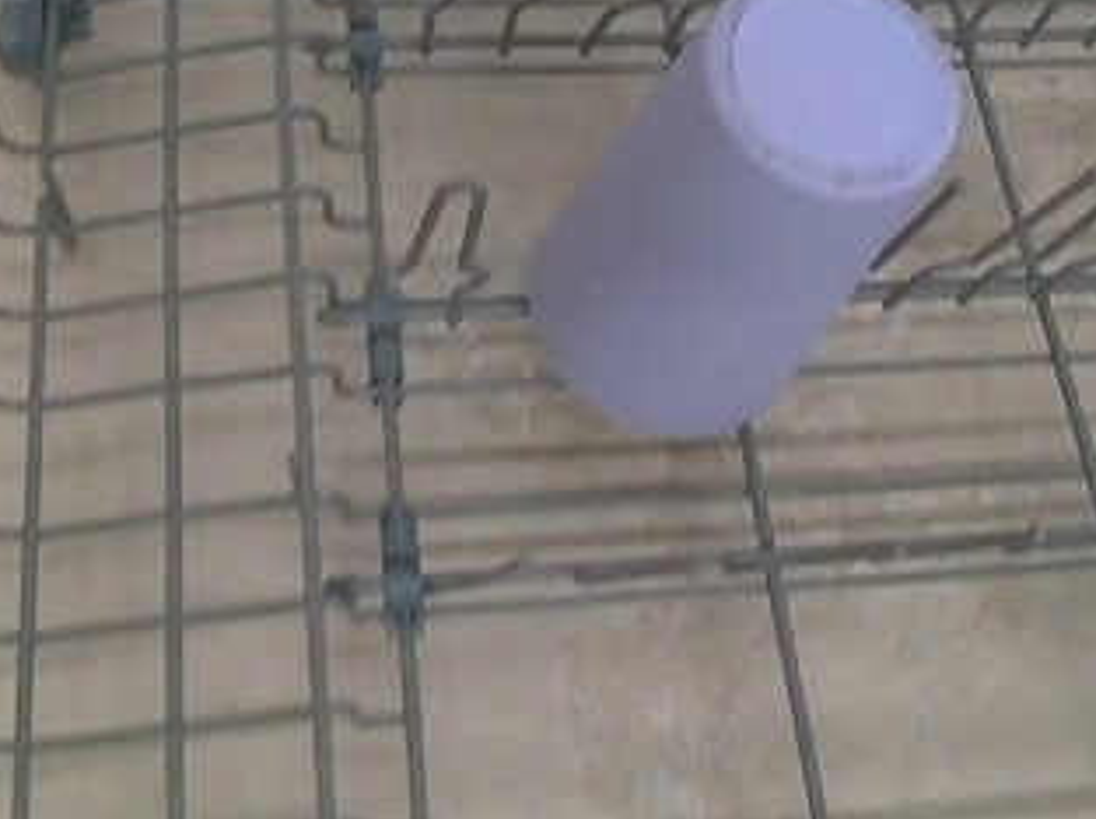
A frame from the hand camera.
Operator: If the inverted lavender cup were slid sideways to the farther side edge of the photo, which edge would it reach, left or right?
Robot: Left.
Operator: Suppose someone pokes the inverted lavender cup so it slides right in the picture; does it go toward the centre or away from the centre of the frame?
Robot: Away from the centre.
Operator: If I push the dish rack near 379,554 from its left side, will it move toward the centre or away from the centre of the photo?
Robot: Toward the centre.
